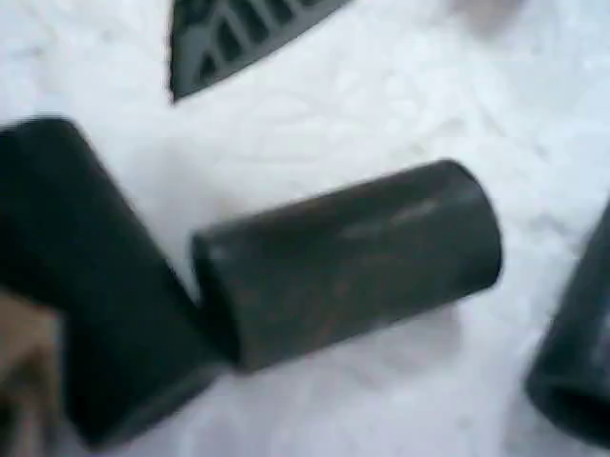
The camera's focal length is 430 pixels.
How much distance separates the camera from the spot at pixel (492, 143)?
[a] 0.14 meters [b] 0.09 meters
a
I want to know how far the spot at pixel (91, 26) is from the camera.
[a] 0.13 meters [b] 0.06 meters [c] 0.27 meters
a
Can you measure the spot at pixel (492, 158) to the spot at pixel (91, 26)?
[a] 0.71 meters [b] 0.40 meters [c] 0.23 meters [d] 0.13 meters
d
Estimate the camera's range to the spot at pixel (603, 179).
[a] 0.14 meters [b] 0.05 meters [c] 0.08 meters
a
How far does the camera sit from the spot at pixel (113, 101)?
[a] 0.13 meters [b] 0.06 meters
a
